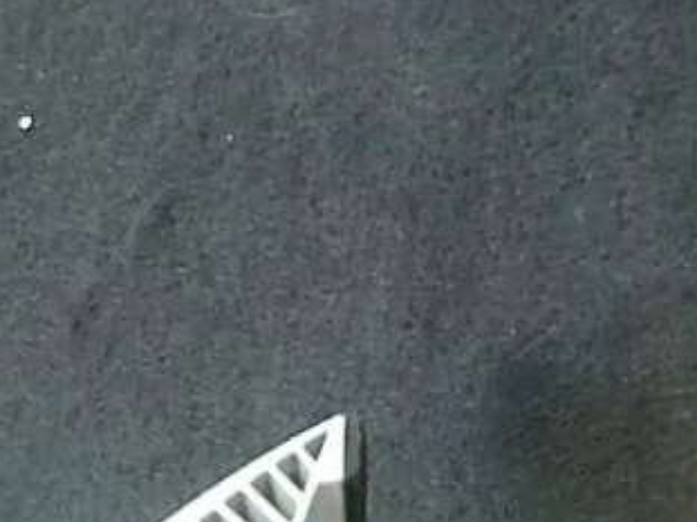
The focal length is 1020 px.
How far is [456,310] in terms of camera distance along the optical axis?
14.4 centimetres

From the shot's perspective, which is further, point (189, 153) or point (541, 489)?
point (189, 153)

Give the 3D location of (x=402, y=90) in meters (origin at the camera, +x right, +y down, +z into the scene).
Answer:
(0.008, -0.025, 0.148)

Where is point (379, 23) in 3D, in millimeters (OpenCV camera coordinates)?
(5, -35, 150)

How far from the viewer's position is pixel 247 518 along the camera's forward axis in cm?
11.0

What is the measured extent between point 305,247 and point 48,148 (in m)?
0.047

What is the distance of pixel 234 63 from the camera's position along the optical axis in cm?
15.7

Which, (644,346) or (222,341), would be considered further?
(222,341)

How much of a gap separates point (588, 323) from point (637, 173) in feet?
0.070

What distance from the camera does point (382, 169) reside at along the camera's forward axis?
14.9 centimetres

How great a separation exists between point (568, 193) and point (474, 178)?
13 mm

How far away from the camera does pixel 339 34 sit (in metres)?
0.152

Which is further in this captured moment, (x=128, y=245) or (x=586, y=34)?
(x=128, y=245)

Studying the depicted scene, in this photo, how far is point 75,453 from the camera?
0.536ft

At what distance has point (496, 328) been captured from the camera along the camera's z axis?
14.2cm

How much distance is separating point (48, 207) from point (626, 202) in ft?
0.298

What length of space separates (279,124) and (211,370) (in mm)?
39

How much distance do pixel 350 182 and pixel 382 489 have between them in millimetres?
45

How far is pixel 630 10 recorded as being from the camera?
138 millimetres

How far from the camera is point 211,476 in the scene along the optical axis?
0.155 metres

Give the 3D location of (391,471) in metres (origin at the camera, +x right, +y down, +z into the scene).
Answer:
(0.006, 0.030, 0.146)
